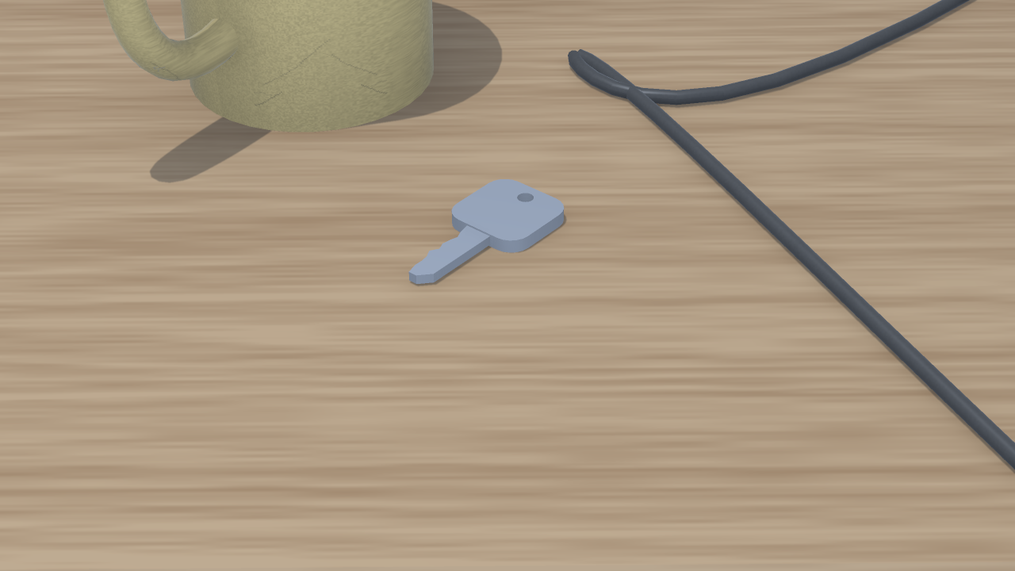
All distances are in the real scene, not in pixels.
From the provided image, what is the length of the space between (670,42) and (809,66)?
41 mm

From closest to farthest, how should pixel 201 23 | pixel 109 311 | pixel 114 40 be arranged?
pixel 109 311
pixel 201 23
pixel 114 40

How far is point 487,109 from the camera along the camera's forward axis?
49.1 centimetres

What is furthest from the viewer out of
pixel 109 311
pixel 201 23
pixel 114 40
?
pixel 114 40

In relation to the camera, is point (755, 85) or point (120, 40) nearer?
point (120, 40)

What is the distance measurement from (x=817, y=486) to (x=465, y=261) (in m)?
0.105

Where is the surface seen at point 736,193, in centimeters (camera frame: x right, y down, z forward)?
(5.5, -2.2, 45.2)

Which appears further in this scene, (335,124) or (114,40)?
(114,40)

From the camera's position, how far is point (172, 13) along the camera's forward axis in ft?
1.755

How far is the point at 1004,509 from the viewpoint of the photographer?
364 mm

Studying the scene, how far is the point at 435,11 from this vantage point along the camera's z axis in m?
0.536

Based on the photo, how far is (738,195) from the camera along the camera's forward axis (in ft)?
1.480

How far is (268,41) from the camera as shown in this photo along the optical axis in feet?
1.531

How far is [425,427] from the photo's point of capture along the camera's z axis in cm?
38.5

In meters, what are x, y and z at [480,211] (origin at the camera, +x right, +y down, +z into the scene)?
(-0.007, -0.018, 0.444)

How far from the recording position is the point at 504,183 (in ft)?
1.491

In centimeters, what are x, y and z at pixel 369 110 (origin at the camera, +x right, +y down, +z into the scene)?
(-3.6, -4.5, 48.3)

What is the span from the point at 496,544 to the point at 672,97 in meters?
0.172

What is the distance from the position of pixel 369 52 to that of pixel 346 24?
11mm

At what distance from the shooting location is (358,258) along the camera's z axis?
1.425ft

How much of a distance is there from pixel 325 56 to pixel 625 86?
8.0cm

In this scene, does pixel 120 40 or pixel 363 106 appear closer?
pixel 120 40

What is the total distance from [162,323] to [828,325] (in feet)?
0.484
